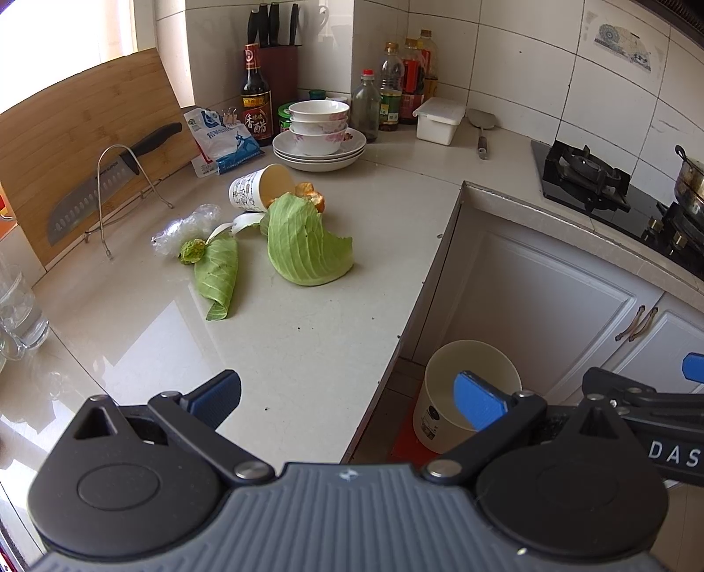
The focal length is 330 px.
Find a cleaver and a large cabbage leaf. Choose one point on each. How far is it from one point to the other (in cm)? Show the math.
Cleaver: at (105, 185), depth ~ 37.9 cm
Large cabbage leaf: at (304, 240), depth ~ 34.6 cm
Difference across the image ~ 34.2 cm
Depth difference = 37.9 - 34.6 = 3.3 cm
Straight-line distance = sqrt(difference across the image**2 + depth difference**2) = sqrt(34.2**2 + 3.3**2) = 34.4 cm
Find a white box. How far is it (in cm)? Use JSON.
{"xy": [440, 119], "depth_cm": 67.2}
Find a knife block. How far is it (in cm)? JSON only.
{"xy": [275, 57], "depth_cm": 58.2}
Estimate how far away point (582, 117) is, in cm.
75.1
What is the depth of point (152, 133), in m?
0.424
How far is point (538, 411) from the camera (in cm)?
8.0
